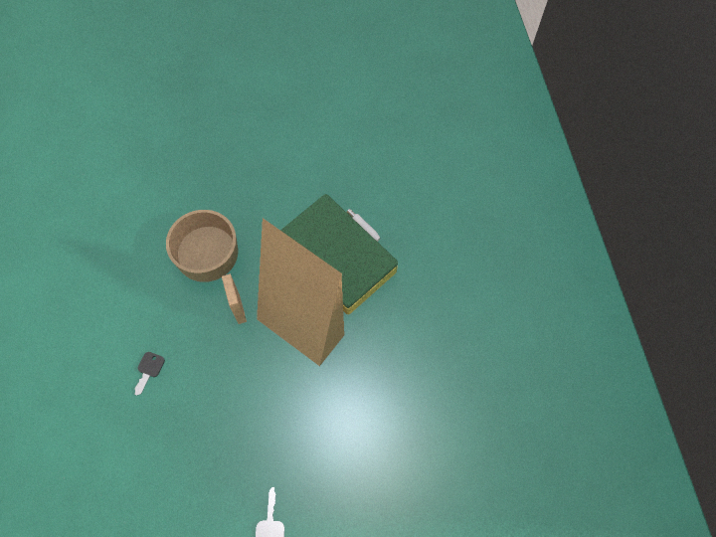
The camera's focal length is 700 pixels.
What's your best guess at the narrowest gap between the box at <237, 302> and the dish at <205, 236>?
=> about 22 millimetres
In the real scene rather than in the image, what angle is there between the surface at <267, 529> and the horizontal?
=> about 0 degrees
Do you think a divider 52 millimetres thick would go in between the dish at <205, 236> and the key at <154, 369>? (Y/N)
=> Y
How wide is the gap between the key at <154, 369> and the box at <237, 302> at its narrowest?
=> about 78 millimetres
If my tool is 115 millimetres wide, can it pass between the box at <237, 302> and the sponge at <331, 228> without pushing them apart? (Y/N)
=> N
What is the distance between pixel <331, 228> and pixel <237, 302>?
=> about 129 millimetres
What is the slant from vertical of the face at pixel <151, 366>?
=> about 90 degrees
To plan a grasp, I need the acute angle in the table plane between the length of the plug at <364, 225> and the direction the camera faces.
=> about 43 degrees
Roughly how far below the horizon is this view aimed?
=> about 67 degrees
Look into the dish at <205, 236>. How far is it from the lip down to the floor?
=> about 28 millimetres
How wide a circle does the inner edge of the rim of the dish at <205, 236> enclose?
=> about 63 millimetres
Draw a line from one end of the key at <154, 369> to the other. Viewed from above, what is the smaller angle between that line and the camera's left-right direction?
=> about 70 degrees
